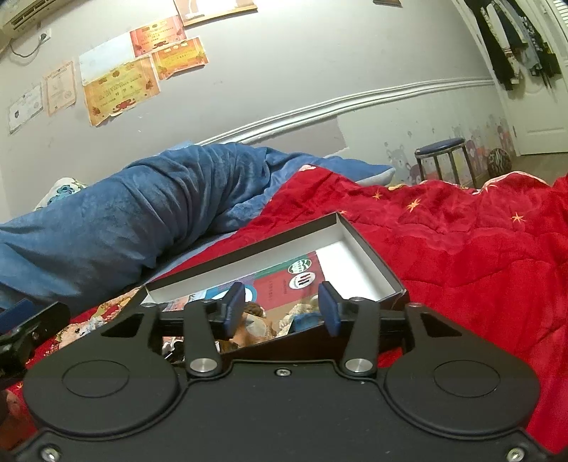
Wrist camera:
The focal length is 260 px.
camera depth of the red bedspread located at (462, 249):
217 millimeters
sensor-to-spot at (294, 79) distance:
1233 millimeters
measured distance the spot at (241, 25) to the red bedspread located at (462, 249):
1475 millimeters
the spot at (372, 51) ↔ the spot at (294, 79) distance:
620 millimeters
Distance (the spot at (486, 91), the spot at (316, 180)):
2441 millimeters
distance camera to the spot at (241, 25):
1125 millimeters
